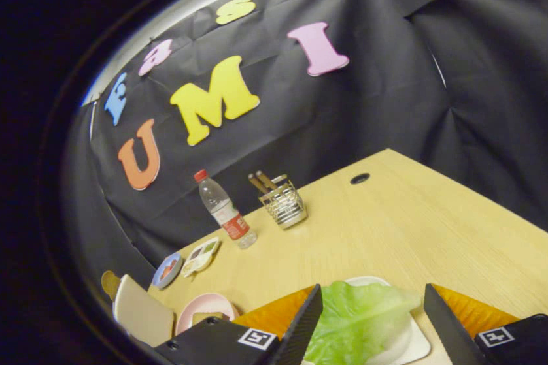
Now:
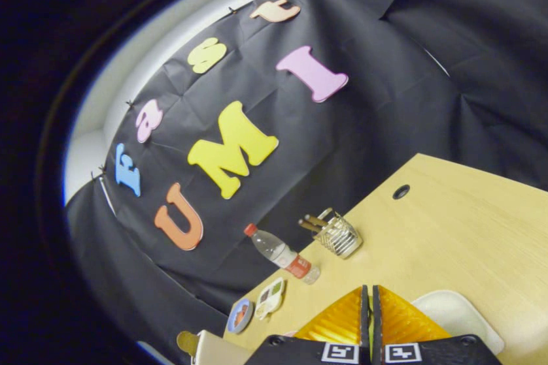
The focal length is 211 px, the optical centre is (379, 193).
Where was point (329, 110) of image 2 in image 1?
[318, 85]
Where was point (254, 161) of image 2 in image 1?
[229, 115]
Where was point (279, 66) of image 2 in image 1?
[290, 34]
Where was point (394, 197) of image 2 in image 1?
[352, 182]
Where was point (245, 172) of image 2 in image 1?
[217, 123]
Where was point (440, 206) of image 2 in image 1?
[392, 198]
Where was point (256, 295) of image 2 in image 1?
[188, 251]
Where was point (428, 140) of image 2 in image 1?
[403, 139]
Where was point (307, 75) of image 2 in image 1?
[311, 48]
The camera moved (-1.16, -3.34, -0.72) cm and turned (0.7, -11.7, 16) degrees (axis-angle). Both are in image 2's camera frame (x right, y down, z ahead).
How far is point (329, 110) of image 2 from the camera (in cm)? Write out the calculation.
Match in image 1: (318, 85)
Lens distortion: too large to triangulate
Depth by eye ~ 73.4 cm
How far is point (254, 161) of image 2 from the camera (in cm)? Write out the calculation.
Match in image 1: (229, 115)
Lens distortion: too large to triangulate
Depth by eye ~ 71.1 cm
